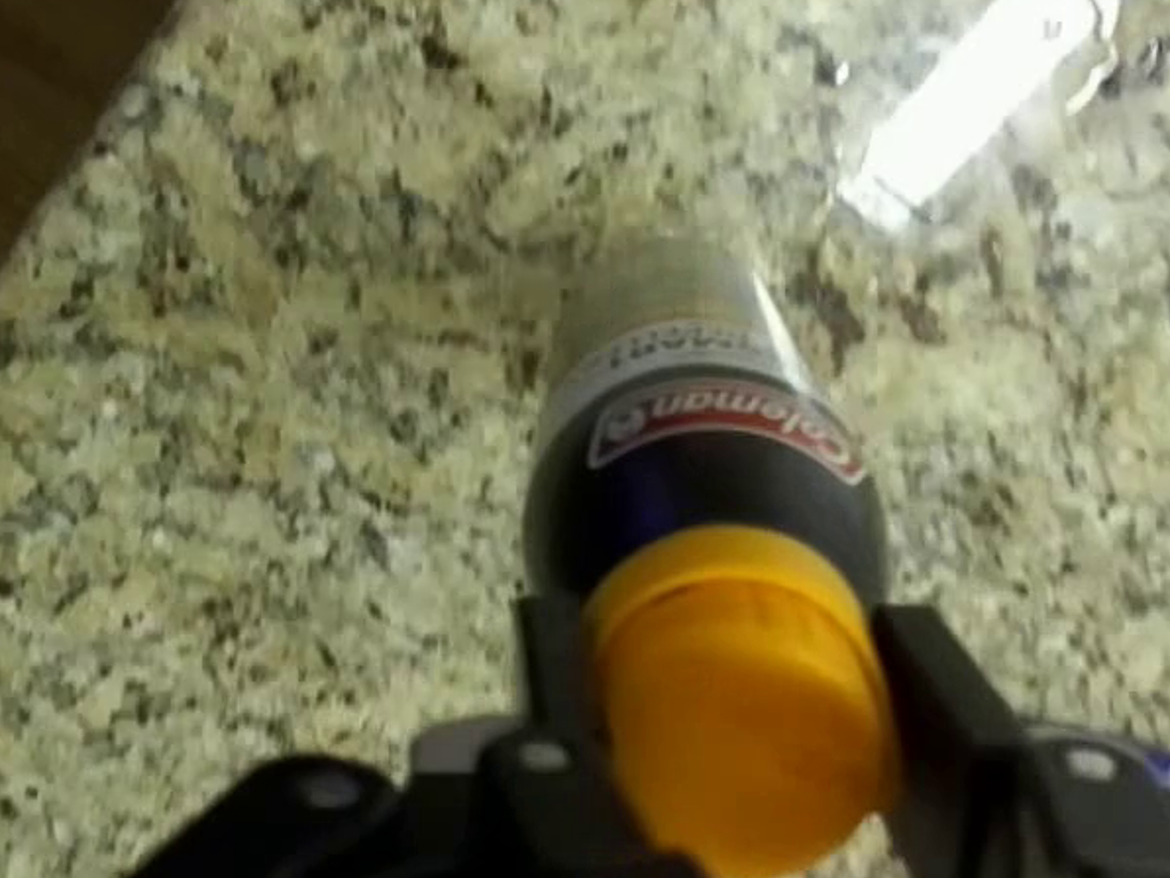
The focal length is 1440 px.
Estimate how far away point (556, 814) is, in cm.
11.6
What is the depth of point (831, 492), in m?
0.179
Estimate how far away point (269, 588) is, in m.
0.451
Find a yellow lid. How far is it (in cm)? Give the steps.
Position in the image: (733, 658)
Edge pixels: (706, 527), (780, 875)
Span in the image = √((780 - 706)² + (875 - 527)²) = 356 px
Real span ≈ 3.8 cm
Distance = focal length · real span / span in the image = 1440 · 3.8 / 356 = 15.4 cm
